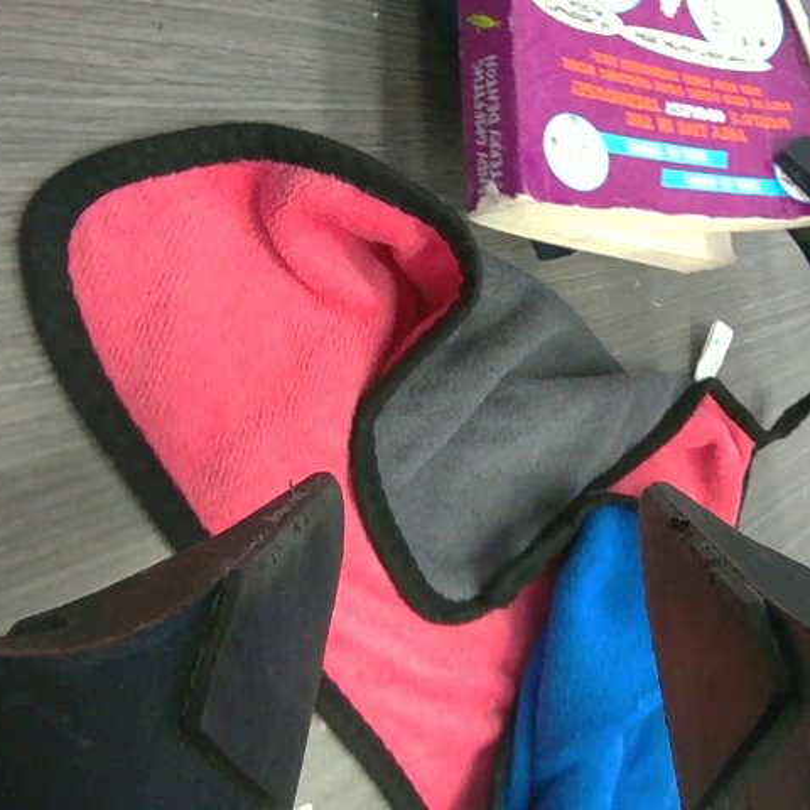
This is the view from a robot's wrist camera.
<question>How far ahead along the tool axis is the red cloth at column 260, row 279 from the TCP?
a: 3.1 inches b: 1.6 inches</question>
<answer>a</answer>
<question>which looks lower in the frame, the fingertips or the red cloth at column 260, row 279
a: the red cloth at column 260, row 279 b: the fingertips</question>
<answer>b</answer>
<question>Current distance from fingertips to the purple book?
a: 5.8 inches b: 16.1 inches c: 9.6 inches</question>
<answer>a</answer>
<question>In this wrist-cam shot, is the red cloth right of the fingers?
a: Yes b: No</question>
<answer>b</answer>
